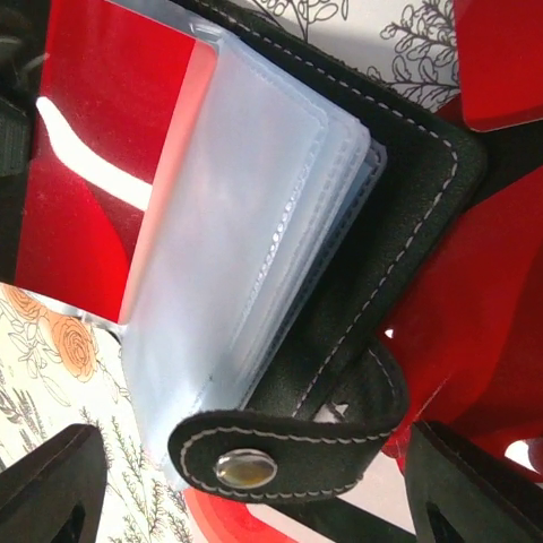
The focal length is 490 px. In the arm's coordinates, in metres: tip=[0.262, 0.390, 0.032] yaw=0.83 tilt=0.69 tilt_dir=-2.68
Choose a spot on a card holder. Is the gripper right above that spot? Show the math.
Card holder: at (257, 455)
Going straight down, the gripper lands at: (294, 424)
Error right in the picture ~ 0.012 m (measured in the arm's xy plane; from this camera angle, the point appears left of the landing spot)
Error up in the picture ~ 0.011 m (measured in the arm's xy plane; from this camera angle, the point appears below the landing spot)
Picture right, in the arm's axes = (cos(yaw), sin(yaw)) = (cos(0.83), sin(0.83)) = (0.675, 0.738)
Picture up, in the arm's axes = (-sin(yaw), cos(yaw)) = (-0.738, 0.675)
Move = error right * picture right + error up * picture up = 0.012 * (0.675, 0.738) + 0.011 * (-0.738, 0.675) = (0.000, 0.016) m
Goal = tip + move = (0.262, 0.390) + (0.000, 0.016) = (0.262, 0.406) m
Length of the move = sqrt(0.000**2 + 0.016**2) = 0.016 m
Lined up (within 0.02 m)? 0.016 < 0.02, so yes
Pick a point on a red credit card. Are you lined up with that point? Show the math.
Red credit card: at (110, 72)
Going straight down, the gripper lands at: (294, 424)
Error right in the picture ~ -0.043 m
Error up in the picture ~ 0.075 m
Picture right, in the arm's axes = (cos(yaw), sin(yaw)) = (cos(0.83), sin(0.83)) = (0.675, 0.738)
Picture up, in the arm's axes = (-sin(yaw), cos(yaw)) = (-0.738, 0.675)
Move = error right * picture right + error up * picture up = -0.043 * (0.675, 0.738) + 0.075 * (-0.738, 0.675) = (-0.084, 0.019) m
Goal = tip + move = (0.262, 0.390) + (-0.084, 0.019) = (0.178, 0.409) m
Length of the move = sqrt((-0.084)**2 + 0.019**2) = 0.086 m
Lined up (within 0.02 m)? 0.086 >= 0.02, so no
